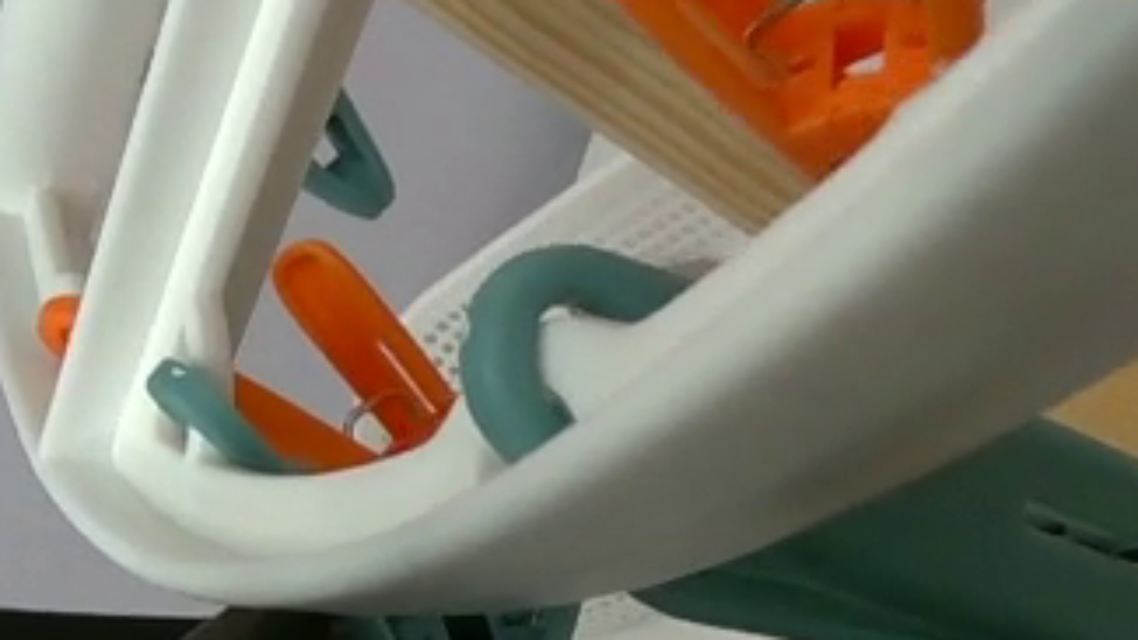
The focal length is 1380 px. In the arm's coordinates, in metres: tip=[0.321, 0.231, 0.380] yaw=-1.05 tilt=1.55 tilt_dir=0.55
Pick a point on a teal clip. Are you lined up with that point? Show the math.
Teal clip: at (1048, 554)
Going straight down, the gripper lands at: (582, 586)
Error right in the image ≈ 0.053 m
Error up in the image ≈ -0.020 m, ignoring height (the point only appears above the landing spot because of the viewpoint)
Image right, in the arm's axes = (cos(yaw), sin(yaw)) = (cos(-1.05), sin(-1.05)) = (0.498, -0.867)
Image up, in the arm's axes = (-sin(yaw), cos(yaw)) = (0.867, 0.498)
Move = error right × image right + error up × image up = 0.053 × (0.498, -0.867) + (-0.020) × (0.867, 0.498) = (0.009, -0.056) m
New position = tip + move = (0.321, 0.231) + (0.009, -0.056) = (0.330, 0.175) m
Distance to move = √(0.009² + (-0.056)²) = 0.057 m
Lined up (within 0.02 m)? 0.057 ≥ 0.02, so no
